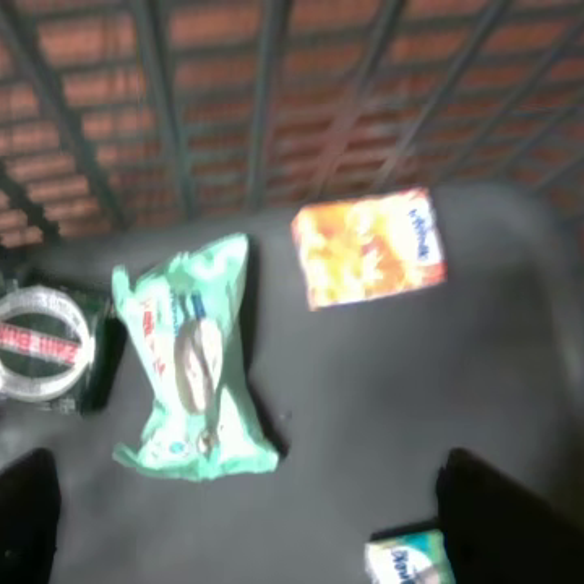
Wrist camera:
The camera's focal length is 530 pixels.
Which horizontal direction in the frame leads the pale green wipes pack to the red packet at [367, 244]?
A) left B) right
B)

Which vertical direction in the frame gets the pale green wipes pack over to the red packet at [367, 244]?
A) up B) down
A)

Assume the gripper stays where it is. Does the dark Zam-Buk packet at [42, 362] need to move right to align with it?
A) Yes B) No
A)

Is it true that advancing the gripper 9.9 in would make its fingertips undershoot the red packet at [367, 244]?
A) Yes B) No
B)

Assuming the red packet at [367, 244] stays put, should the dark Zam-Buk packet at [42, 362] be carried down or up in the picture to reach it?
A) up B) down
A)

